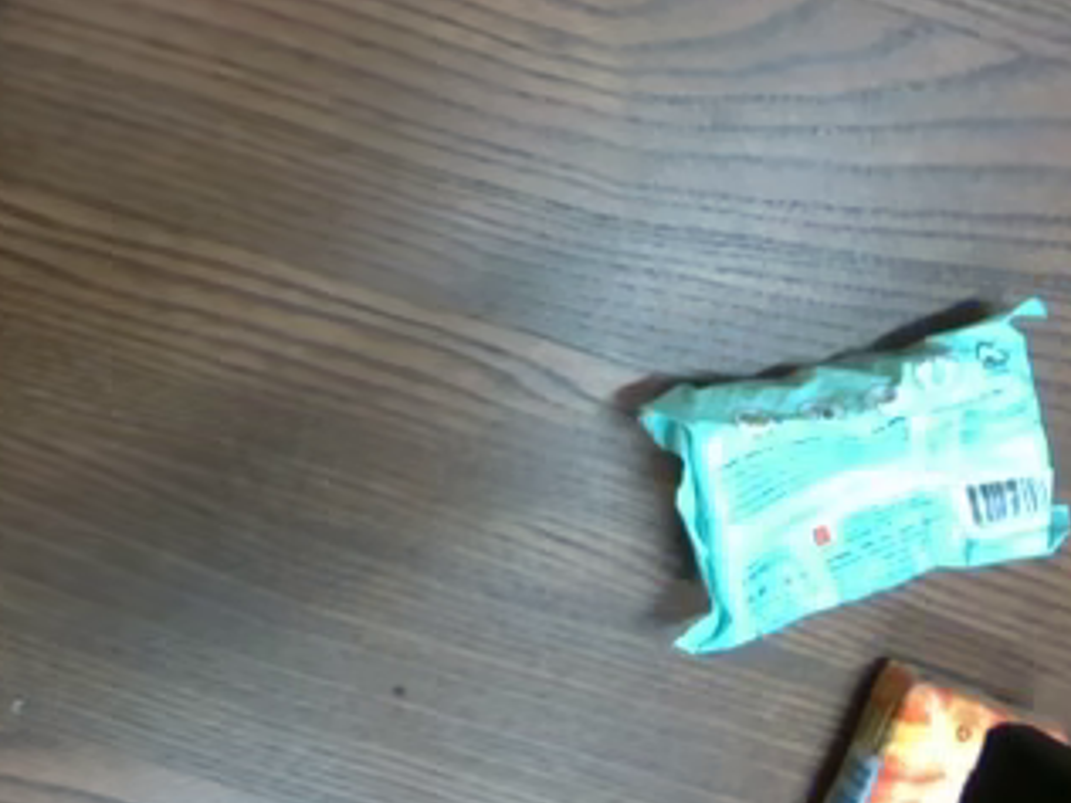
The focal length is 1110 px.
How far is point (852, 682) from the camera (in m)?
0.345
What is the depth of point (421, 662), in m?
0.341
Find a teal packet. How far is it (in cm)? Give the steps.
Position in the image: (869, 472)
Edge pixels: (687, 521), (1042, 433)
Apparent span = √((1042 − 687)² + (521 − 433)²) = 366 px
True span ≈ 10.9 cm
Depth = focal length × true span ÷ apparent span = 1110 × 10.9 ÷ 366 = 33.1 cm
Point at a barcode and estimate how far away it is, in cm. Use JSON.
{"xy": [1004, 499], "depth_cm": 31.9}
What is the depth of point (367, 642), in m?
0.340
